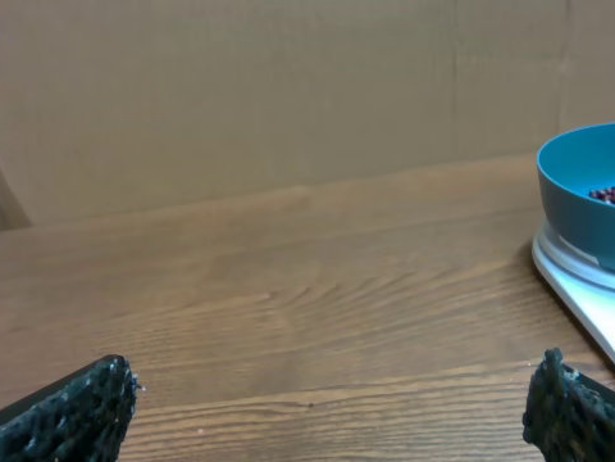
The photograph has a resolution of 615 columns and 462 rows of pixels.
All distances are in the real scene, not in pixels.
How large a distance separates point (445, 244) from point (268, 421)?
0.807 feet

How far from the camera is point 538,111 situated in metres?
0.560

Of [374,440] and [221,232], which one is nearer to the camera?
[374,440]

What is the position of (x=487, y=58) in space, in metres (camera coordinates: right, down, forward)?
(0.238, -0.227, 0.531)

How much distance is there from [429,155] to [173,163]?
373mm

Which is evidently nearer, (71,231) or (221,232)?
(221,232)

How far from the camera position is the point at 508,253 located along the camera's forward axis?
38.7 centimetres

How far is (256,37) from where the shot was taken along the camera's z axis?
1.746 feet

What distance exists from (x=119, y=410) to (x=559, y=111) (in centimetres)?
64.4

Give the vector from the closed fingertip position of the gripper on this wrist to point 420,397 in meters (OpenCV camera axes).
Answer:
(0.070, 0.078, 0.179)

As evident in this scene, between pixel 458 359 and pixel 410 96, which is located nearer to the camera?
pixel 458 359

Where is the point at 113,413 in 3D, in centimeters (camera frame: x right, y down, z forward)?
(-4.1, 3.9, 9.1)

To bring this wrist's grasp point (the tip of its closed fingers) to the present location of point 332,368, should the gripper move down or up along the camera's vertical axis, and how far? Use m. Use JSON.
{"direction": "down", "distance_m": 0.070}

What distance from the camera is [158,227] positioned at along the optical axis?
588mm

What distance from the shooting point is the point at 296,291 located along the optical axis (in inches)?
15.80

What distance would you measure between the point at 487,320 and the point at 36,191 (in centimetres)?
65.5

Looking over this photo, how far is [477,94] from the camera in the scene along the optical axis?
1.814 feet

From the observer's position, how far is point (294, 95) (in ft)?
1.856

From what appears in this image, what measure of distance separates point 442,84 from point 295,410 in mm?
457

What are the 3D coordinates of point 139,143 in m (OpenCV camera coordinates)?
(-0.237, -0.124, 0.607)

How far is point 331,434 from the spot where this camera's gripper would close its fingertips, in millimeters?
196

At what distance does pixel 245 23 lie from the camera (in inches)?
20.68

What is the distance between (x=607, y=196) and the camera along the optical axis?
13.12 inches

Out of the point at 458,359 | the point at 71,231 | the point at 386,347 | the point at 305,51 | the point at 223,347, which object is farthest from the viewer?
the point at 71,231

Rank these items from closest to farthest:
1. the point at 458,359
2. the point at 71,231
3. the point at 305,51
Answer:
the point at 458,359 < the point at 305,51 < the point at 71,231

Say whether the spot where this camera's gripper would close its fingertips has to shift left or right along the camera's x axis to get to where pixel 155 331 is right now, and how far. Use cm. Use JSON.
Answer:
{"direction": "left", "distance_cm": 14.5}

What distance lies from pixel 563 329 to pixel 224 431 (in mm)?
255
